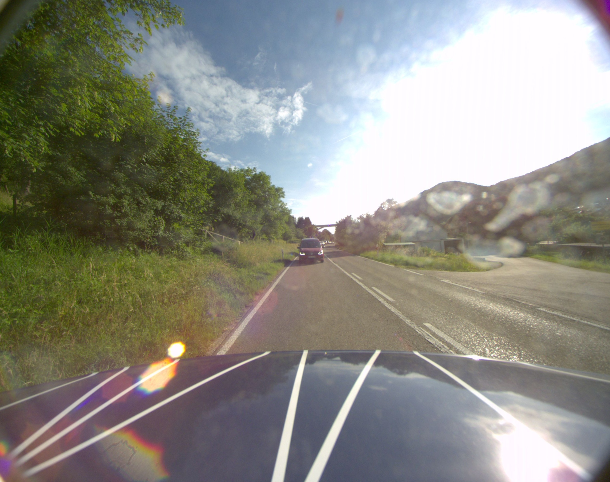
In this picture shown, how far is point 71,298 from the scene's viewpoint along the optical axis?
13.3ft

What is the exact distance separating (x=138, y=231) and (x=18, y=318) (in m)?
3.82

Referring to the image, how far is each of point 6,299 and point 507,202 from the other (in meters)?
56.3

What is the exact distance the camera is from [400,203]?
32474mm

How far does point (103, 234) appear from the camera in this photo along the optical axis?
672 cm

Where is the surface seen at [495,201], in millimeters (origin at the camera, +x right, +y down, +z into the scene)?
(34852, -7709, 39392)

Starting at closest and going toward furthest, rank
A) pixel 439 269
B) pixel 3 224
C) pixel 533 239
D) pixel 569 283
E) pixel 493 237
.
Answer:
1. pixel 3 224
2. pixel 569 283
3. pixel 439 269
4. pixel 493 237
5. pixel 533 239

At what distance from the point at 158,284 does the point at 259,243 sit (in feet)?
62.1

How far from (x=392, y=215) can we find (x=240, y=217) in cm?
2264

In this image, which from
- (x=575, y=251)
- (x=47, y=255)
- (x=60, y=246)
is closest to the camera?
(x=47, y=255)

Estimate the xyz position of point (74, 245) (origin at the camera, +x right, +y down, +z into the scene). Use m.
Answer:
(-6.16, 0.06, 5.68)

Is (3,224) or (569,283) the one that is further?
(569,283)

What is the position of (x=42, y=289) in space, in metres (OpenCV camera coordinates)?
(-5.17, 0.90, 4.20)

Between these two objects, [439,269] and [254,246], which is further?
[254,246]

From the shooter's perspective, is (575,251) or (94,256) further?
(575,251)

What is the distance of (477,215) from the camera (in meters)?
40.6

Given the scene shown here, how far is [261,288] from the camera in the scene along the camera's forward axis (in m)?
7.30

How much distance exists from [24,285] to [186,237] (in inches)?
296

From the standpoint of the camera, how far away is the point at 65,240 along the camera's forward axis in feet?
18.5

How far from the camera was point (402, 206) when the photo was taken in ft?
104

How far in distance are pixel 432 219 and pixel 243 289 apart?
44396 mm

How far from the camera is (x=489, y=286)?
24.0ft

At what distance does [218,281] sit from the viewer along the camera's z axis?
8.06 m
